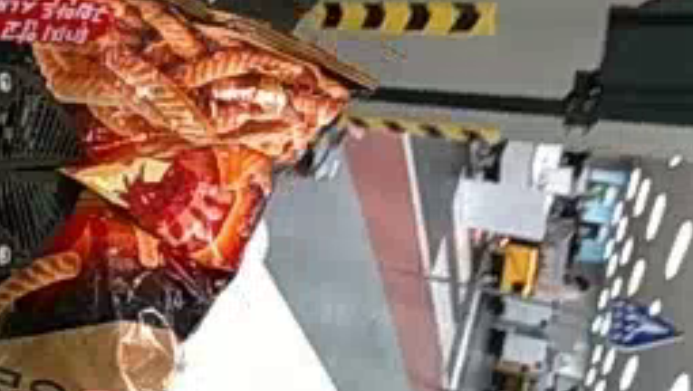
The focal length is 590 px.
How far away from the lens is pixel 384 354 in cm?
482.4

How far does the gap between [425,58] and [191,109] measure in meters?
2.421

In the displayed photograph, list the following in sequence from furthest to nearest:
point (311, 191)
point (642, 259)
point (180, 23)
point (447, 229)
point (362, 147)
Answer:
1. point (642, 259)
2. point (447, 229)
3. point (362, 147)
4. point (311, 191)
5. point (180, 23)

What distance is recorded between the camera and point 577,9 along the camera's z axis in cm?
227.3

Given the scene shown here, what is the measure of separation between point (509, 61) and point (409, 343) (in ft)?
12.045

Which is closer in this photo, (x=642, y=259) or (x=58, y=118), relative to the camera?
(x=58, y=118)

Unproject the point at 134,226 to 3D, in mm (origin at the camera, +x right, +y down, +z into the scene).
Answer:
(-89, 13, 239)

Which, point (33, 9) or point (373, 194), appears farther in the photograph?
point (373, 194)

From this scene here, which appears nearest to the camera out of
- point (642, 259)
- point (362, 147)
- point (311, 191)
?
point (311, 191)

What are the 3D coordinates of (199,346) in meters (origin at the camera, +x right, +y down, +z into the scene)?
(-0.200, 0.205, 0.789)

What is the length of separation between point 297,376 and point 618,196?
35.834 ft

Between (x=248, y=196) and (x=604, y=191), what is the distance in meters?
11.408

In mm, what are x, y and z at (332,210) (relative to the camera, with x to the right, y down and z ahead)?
(-87, 80, 3298)

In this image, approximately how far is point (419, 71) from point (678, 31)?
3.949ft

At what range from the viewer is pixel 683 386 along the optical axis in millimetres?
7634

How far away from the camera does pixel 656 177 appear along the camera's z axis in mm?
9694

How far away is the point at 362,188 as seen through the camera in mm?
3696

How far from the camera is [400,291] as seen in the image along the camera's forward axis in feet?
16.423

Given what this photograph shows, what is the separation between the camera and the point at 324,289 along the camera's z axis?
337.1 centimetres

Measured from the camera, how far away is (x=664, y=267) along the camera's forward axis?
29.924 feet

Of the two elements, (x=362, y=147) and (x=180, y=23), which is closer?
(x=180, y=23)

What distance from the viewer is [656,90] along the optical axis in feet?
5.081

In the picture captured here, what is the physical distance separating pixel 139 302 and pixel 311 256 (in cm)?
290.3
